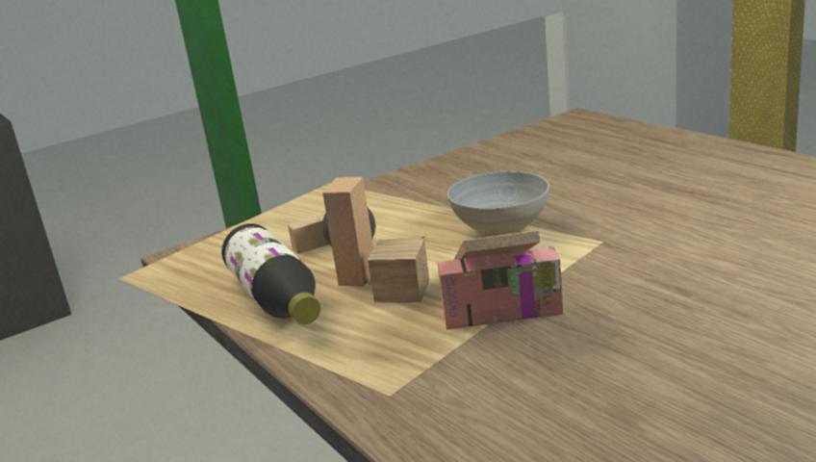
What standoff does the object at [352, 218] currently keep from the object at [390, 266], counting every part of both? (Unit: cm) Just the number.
2.0
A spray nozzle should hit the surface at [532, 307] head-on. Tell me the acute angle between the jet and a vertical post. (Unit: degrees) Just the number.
90
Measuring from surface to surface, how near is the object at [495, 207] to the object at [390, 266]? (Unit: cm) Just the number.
8.8
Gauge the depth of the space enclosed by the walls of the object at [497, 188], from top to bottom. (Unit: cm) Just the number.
5.0
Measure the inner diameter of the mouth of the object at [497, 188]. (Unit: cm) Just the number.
12.2
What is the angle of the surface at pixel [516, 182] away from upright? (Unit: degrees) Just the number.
18
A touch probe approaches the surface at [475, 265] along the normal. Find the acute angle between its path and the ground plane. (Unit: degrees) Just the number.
89
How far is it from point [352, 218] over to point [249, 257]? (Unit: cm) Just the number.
12.1
